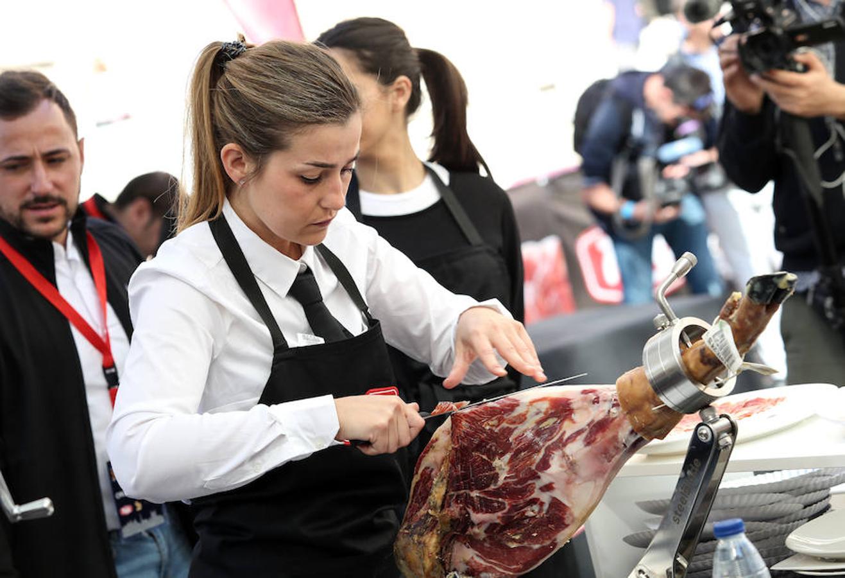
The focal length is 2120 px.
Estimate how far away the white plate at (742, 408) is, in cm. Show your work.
Edge pixels: (640, 453), (837, 388)
Physical span ≈ 25.0 cm
Span in the image = √((837 - 640)² + (453 - 388)²) = 207 px
Depth = focal length × physical span / span in the image = 2120 × 25.0 / 207 = 256.0 cm
